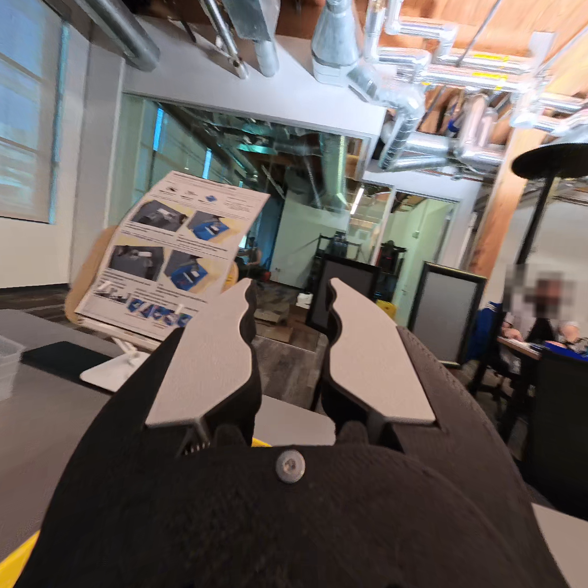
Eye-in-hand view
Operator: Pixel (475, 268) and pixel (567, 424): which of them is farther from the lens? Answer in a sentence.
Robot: Given pixel (475, 268) and pixel (567, 424), the farther one from the lens is pixel (475, 268).
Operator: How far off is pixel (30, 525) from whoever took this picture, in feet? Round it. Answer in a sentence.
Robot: In camera coordinates, pixel (30, 525) has a depth of 1 ft.
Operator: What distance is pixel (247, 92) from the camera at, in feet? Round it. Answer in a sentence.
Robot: Pixel (247, 92) appears at a camera distance of 9 ft.
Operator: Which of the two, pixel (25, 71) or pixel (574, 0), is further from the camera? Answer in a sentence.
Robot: From the camera's viewpoint, the farther of pixel (25, 71) and pixel (574, 0) is pixel (25, 71).
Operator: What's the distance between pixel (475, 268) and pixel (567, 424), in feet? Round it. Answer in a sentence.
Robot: The real-world distance between pixel (475, 268) and pixel (567, 424) is approximately 7 ft.
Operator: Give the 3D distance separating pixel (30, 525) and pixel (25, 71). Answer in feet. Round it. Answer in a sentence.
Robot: Between pixel (30, 525) and pixel (25, 71), the distance is 12 ft.
